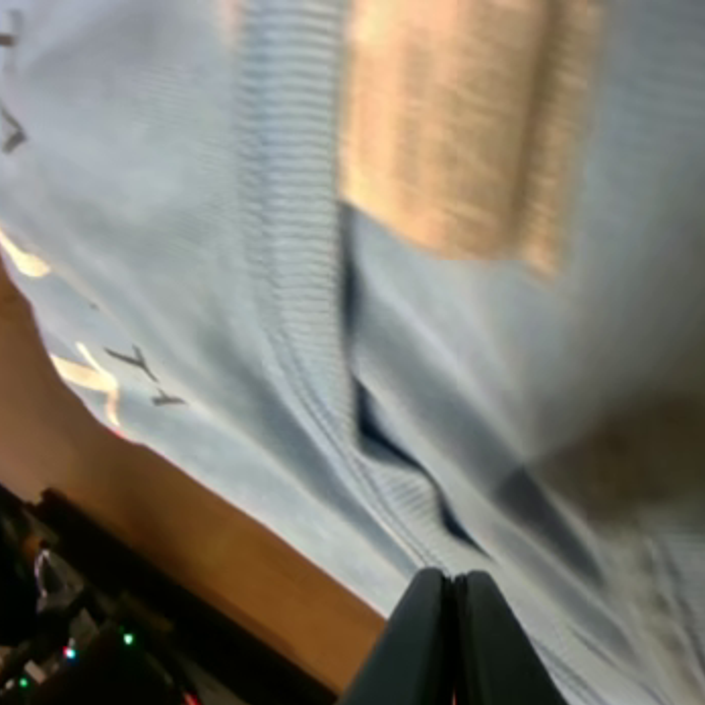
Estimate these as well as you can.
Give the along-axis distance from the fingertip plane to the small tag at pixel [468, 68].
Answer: 0.7 cm
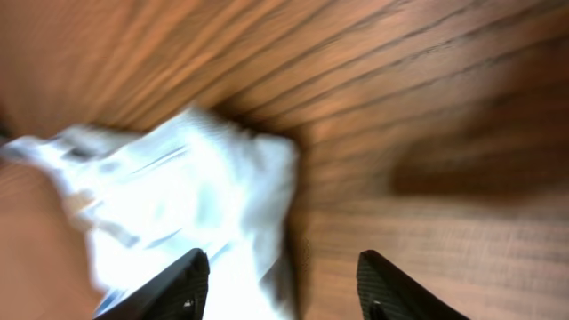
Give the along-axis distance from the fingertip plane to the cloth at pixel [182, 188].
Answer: 6.0 cm
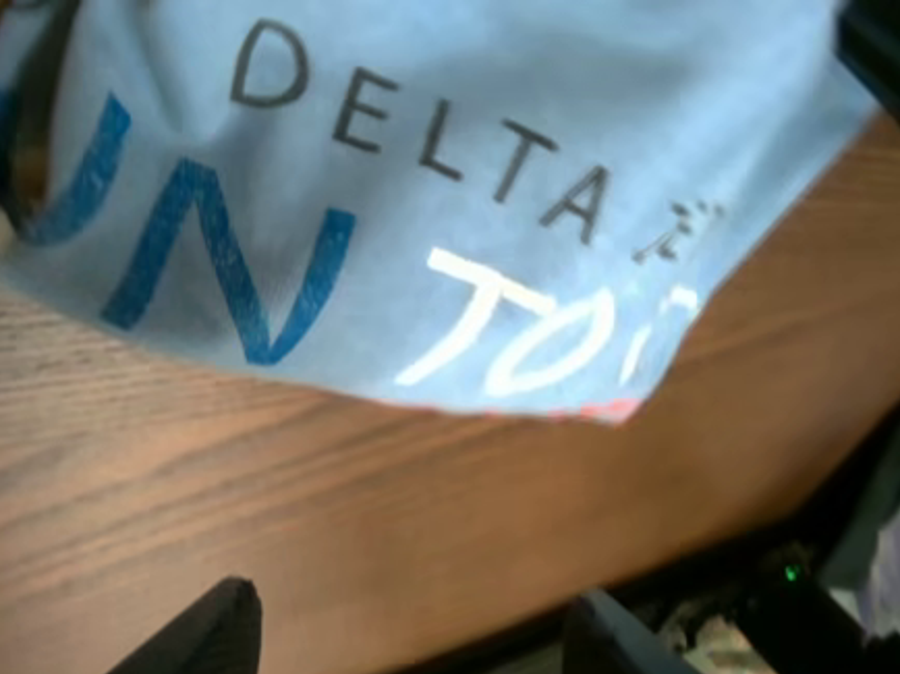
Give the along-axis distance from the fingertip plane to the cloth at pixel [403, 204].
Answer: 4.7 cm
